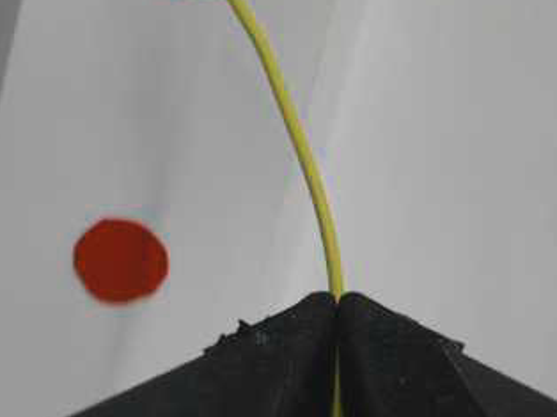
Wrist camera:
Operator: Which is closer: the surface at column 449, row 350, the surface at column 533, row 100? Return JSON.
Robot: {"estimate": "surface at column 449, row 350"}
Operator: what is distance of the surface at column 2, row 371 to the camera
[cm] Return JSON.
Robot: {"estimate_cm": 20.8}
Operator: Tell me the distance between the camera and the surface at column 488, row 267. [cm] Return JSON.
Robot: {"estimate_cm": 23.2}
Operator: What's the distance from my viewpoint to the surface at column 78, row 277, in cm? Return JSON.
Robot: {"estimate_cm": 20.5}
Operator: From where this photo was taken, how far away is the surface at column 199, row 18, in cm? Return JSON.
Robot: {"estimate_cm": 20.1}
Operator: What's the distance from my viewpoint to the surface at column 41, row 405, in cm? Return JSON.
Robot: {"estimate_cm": 20.9}
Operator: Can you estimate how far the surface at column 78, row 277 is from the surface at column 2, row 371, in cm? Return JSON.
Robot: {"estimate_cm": 2.3}
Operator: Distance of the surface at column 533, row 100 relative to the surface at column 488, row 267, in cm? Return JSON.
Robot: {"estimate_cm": 3.5}
